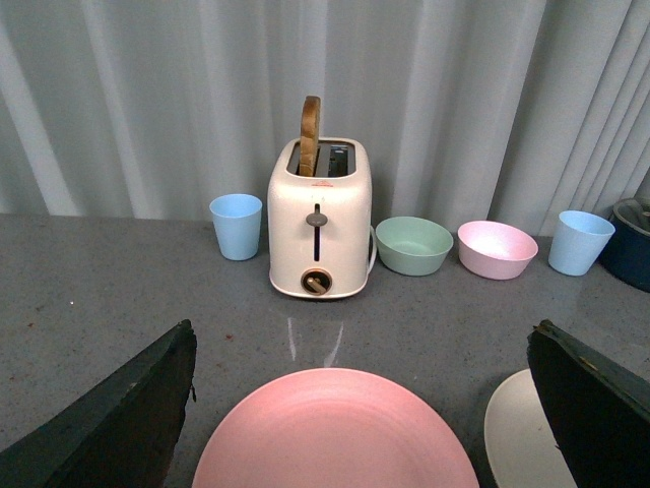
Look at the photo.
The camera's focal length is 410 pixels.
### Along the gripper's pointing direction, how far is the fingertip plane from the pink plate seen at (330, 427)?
176mm

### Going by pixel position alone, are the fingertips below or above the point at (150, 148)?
below

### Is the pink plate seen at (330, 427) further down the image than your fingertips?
yes

